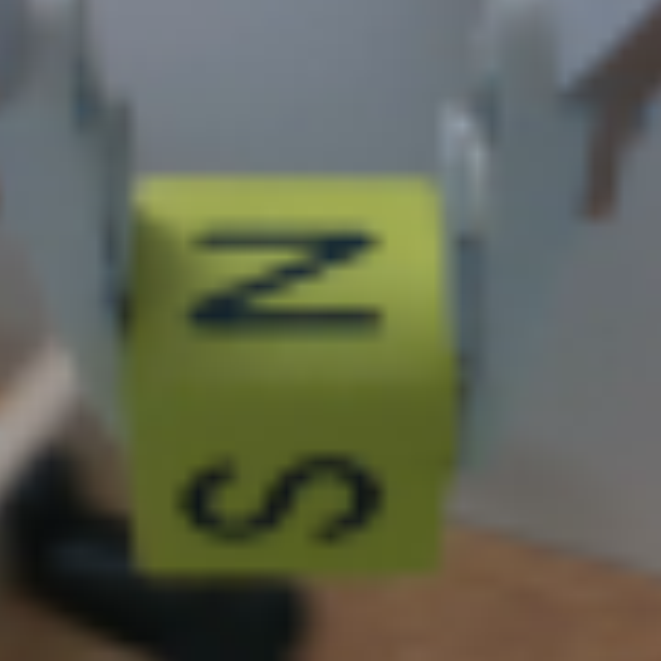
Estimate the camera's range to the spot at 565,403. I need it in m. 0.533
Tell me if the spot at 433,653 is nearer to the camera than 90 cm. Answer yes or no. yes
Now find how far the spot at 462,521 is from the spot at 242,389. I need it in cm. 42.6
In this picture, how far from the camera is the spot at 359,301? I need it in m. 0.188
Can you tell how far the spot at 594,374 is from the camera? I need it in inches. 20.4
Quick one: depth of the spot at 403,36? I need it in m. 0.468
